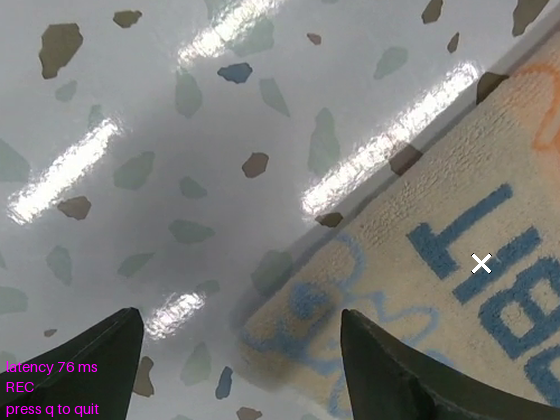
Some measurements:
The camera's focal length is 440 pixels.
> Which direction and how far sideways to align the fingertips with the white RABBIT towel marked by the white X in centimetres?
right by 9.5 centimeters
